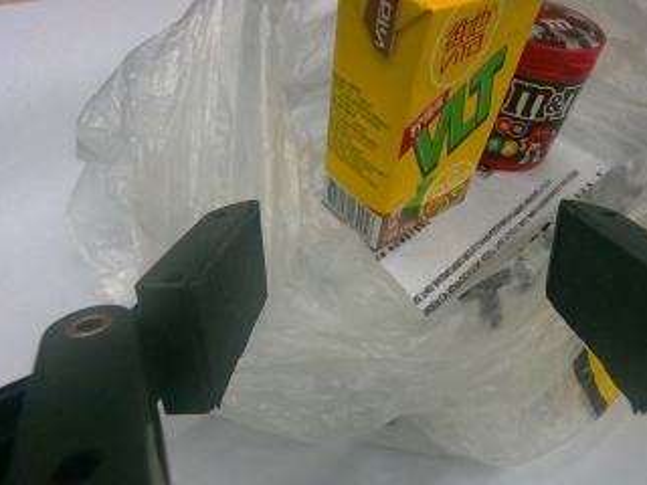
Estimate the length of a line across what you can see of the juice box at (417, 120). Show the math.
Real span ≈ 7.1 cm
Opposite edges: (329, 113), (491, 127)
Apparent span = √((491 - 329)² + (127 - 113)²) = 163 px
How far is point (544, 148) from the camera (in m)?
0.245
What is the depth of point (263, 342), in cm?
11.8
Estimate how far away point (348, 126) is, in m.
0.169
